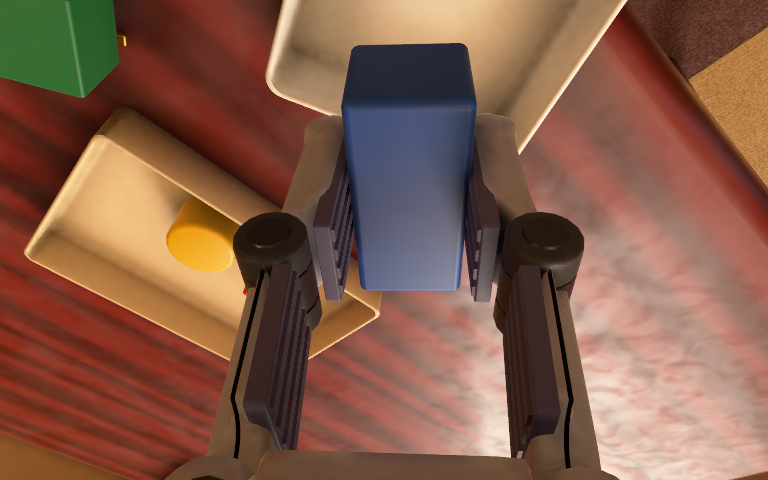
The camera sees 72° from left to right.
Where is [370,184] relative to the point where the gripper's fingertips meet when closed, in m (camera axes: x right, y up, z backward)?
(-0.009, -0.001, 0.014)

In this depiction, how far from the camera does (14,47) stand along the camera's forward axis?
0.794 ft

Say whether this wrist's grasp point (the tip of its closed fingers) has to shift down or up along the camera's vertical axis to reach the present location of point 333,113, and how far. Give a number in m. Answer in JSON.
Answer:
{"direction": "up", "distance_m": 0.048}

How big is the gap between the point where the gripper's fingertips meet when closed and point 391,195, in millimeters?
13

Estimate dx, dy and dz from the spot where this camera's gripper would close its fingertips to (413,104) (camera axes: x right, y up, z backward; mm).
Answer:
(0, 14, 28)

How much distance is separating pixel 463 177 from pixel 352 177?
0.025 meters

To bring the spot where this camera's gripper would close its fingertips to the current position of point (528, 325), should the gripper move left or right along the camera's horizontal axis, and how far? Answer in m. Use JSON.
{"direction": "right", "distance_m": 0.017}

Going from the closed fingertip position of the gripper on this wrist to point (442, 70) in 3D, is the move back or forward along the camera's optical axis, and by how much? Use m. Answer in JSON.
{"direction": "back", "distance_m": 0.020}

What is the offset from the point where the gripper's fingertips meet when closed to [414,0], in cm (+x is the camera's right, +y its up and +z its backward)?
(0.9, 10.6, -12.9)

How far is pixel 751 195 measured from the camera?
1.104 ft

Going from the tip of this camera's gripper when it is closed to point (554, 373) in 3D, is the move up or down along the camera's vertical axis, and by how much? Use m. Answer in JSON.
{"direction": "down", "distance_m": 0.034}

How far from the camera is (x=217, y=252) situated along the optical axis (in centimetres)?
36.0

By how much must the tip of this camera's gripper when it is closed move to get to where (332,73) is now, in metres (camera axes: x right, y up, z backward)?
(-0.034, 0.075, -0.148)

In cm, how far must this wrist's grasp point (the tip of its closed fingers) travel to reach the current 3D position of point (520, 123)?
15.7

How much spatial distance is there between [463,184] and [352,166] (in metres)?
0.026

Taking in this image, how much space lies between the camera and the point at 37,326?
0.511 meters

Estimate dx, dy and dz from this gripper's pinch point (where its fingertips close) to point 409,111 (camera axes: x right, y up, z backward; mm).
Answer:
(-1, 12, 28)

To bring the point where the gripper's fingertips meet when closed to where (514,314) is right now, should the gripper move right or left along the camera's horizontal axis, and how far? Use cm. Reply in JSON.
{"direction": "right", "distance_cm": 1.8}

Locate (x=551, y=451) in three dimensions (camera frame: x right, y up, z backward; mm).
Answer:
(25, -31, -78)

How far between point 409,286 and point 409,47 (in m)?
0.062
